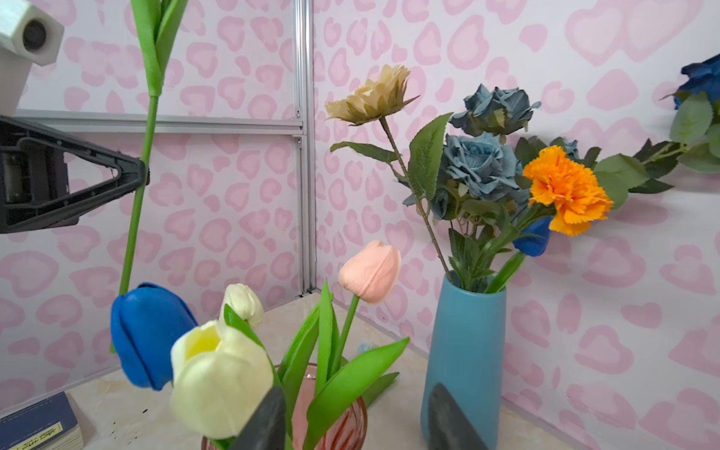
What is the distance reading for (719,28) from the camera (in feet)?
1.062

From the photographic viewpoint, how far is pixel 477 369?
37.5 cm

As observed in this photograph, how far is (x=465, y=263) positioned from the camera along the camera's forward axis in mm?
395

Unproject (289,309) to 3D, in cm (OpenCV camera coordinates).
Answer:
(-16.5, 18.3, 75.4)

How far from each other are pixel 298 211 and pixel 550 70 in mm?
612

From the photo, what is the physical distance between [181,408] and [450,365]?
34.1 centimetres

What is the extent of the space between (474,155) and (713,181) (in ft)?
0.817

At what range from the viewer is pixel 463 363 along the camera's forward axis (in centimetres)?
37.8

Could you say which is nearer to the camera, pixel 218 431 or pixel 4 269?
pixel 218 431

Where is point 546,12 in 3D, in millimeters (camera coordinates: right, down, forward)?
(246, -263, 425)

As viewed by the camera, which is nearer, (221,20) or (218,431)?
(218,431)

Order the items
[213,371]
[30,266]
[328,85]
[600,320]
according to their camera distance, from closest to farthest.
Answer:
[213,371] → [600,320] → [30,266] → [328,85]

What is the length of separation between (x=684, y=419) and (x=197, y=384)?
537 mm

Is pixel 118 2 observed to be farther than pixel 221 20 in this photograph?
No

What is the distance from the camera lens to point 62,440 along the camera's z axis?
15.76 inches

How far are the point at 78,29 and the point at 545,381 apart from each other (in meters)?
0.889

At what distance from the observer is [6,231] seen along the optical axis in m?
0.190

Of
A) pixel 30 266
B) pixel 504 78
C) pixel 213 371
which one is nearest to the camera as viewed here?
pixel 213 371

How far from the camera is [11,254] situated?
1.641ft

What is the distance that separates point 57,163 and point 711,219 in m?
0.591

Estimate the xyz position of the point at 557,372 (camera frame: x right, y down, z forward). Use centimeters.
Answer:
(28.6, 20.0, 47.5)

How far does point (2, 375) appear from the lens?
51.8 centimetres

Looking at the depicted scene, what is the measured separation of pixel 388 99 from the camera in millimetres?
322
